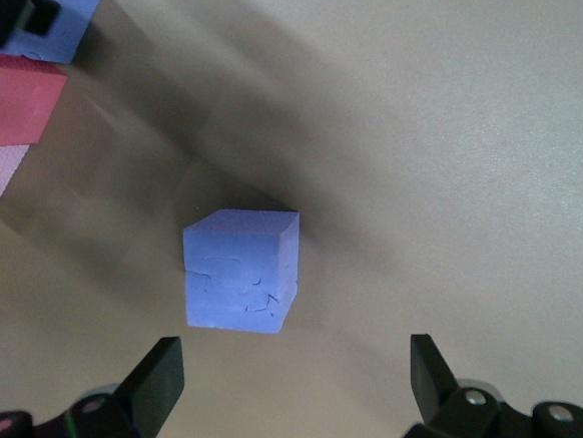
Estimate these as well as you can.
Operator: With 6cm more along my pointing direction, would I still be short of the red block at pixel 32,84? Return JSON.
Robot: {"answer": true}
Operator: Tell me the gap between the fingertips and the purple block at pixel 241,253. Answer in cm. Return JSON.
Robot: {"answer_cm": 8}
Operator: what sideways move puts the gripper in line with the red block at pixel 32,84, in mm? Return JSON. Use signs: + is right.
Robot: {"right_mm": -181}
